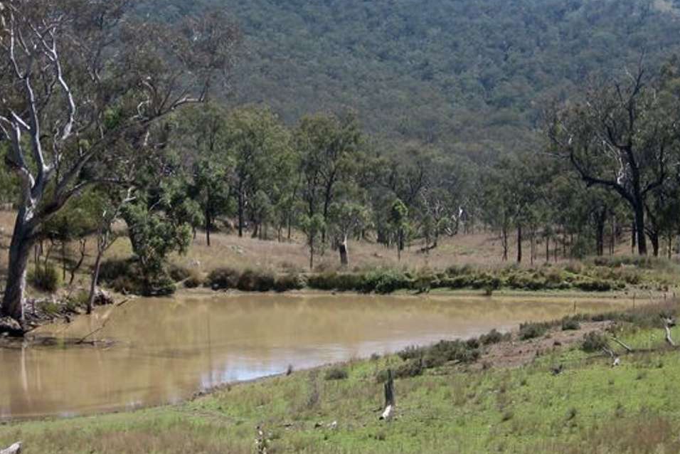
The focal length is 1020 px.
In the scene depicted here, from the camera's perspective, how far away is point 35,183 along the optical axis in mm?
39930

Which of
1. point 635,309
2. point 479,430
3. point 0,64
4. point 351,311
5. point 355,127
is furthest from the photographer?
point 355,127

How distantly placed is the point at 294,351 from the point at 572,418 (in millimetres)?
18149

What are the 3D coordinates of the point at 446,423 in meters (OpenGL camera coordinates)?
(1.81, -3.37, -17.59)

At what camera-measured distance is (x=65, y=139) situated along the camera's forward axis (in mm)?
40393

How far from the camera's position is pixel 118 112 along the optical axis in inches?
1900

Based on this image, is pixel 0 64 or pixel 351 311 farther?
pixel 351 311

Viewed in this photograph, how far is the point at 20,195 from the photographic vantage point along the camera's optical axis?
56084 millimetres

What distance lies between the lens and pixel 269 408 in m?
21.0

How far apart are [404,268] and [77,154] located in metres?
19.4

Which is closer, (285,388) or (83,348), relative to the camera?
(285,388)

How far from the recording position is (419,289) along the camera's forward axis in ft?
183

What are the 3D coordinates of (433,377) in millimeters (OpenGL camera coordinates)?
(2086, -3372, -22980)

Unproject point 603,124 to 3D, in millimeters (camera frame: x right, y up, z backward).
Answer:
(15817, 6192, -62257)

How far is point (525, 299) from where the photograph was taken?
5096cm

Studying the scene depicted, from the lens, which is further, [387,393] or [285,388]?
[285,388]

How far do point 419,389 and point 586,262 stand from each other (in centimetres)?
3814

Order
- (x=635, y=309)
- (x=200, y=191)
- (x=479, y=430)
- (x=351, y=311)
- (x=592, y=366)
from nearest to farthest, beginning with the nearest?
(x=479, y=430) → (x=592, y=366) → (x=635, y=309) → (x=351, y=311) → (x=200, y=191)

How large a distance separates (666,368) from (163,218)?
118ft

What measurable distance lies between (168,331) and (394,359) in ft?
52.1

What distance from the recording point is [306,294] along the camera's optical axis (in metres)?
56.3

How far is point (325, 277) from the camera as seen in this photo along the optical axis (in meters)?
58.2

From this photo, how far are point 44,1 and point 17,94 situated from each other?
5085 mm
